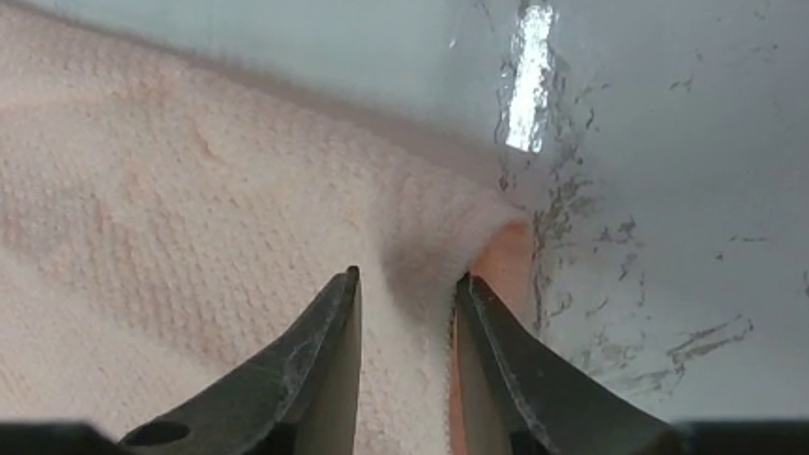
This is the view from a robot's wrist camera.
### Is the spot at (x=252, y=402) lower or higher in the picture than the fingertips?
lower

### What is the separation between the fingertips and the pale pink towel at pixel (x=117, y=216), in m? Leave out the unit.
0.113

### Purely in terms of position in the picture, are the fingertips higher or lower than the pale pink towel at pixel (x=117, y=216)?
lower

